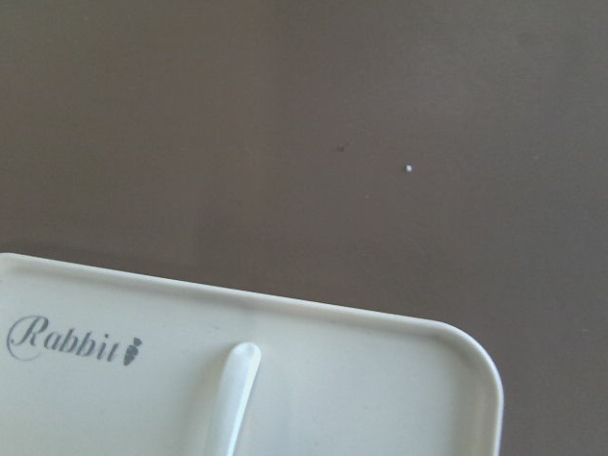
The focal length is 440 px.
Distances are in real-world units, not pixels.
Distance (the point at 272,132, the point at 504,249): 13.9 centimetres.
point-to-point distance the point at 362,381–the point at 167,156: 16.8 centimetres.
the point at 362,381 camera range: 23.2 centimetres.
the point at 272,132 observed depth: 25.3 centimetres.
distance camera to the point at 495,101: 23.3 centimetres.
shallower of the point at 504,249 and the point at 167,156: The point at 504,249.
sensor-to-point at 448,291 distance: 23.0 centimetres.
